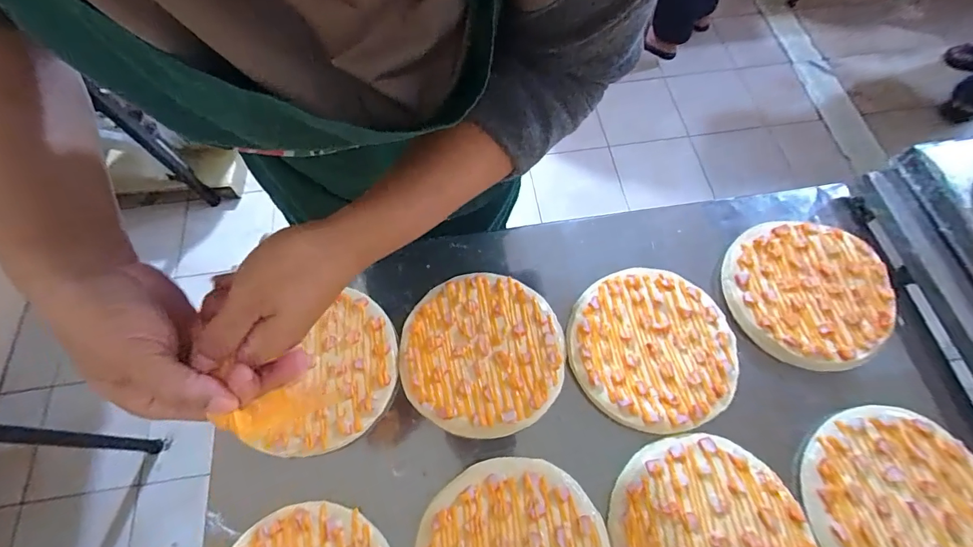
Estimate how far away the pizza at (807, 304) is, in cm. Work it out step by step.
Opposite edges: (722, 292), (895, 292)
Physical size ≈ 22.1 cm
Size in pixels = 895 − 722 = 173 px
Focal length ≈ 420 px
Distance = focal length × physical size / size in pixels = 420 × 22.1 / 173 = 53.7 cm
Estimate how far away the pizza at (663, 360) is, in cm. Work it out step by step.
Opposite edges: (567, 351), (737, 351)
Physical size ≈ 21.1 cm
Size in pixels = 737 − 567 = 170 px
Distance = focal length × physical size / size in pixels = 420 × 21.1 / 170 = 52.1 cm
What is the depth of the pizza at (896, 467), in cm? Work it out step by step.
Opposite edges: (799, 476), (972, 476)
Physical size ≈ 18.8 cm
Size in pixels = 972 − 799 = 173 px
Distance = focal length × physical size / size in pixels = 420 × 18.8 / 173 = 45.6 cm
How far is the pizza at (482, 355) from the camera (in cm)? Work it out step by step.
Opposite edges: (481, 272), (481, 439)
Physical size ≈ 20.5 cm
Size in pixels = 439 − 272 = 167 px
Distance = focal length × physical size / size in pixels = 420 × 20.5 / 167 = 51.6 cm
